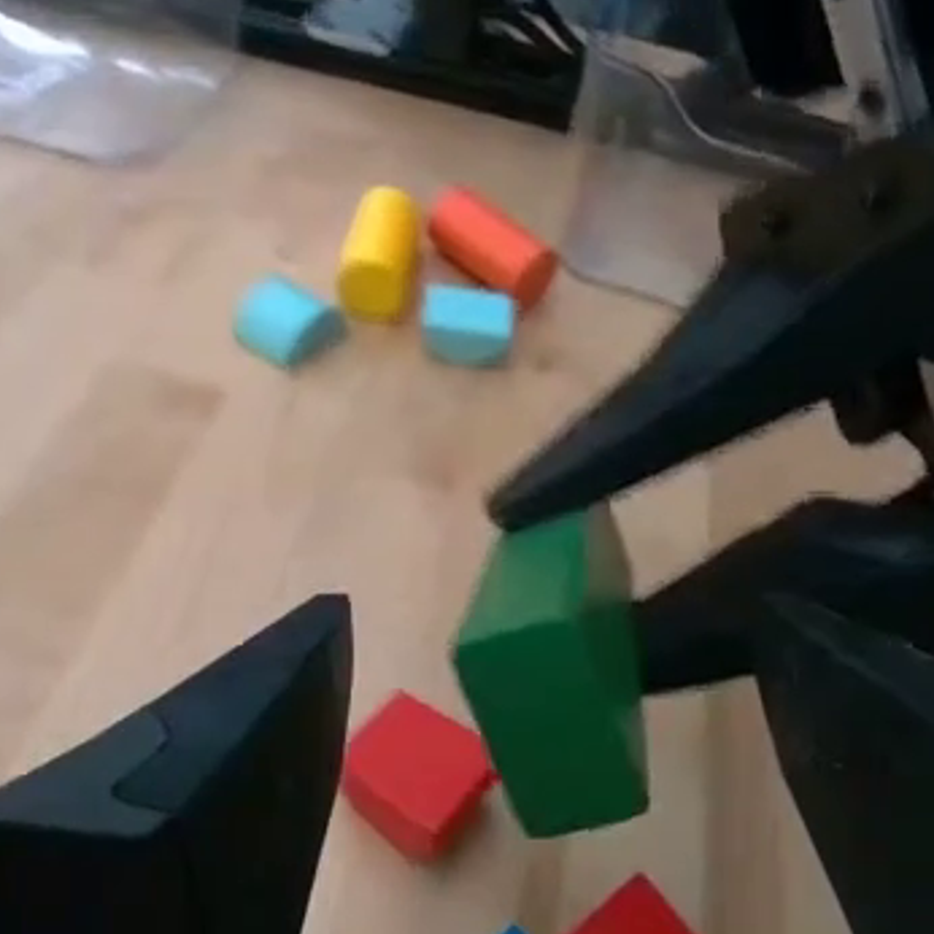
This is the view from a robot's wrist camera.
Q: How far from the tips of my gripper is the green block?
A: 1.7 cm.
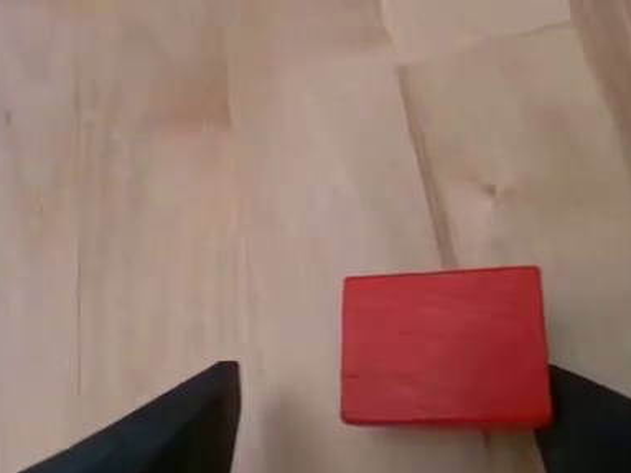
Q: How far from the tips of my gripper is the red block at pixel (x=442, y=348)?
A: 2.1 cm.
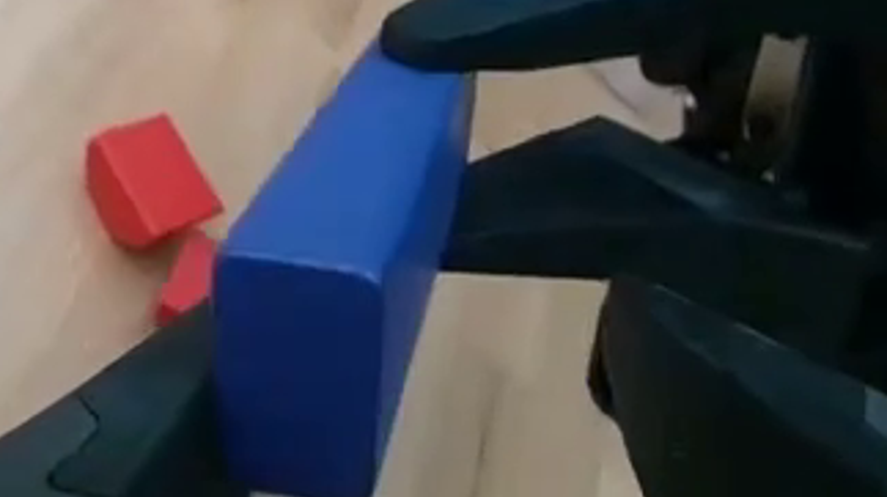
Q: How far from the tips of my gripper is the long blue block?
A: 3.8 cm.
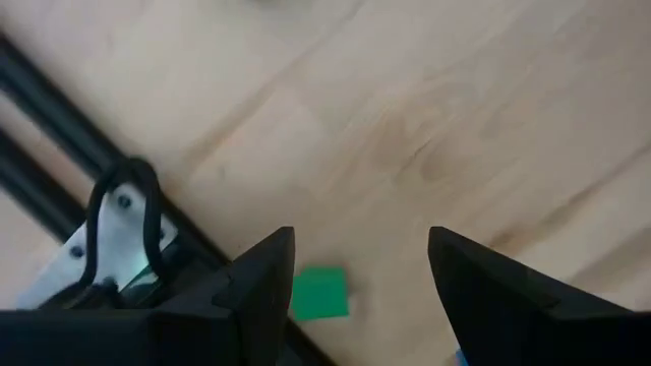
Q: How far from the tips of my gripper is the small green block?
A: 12.8 cm.
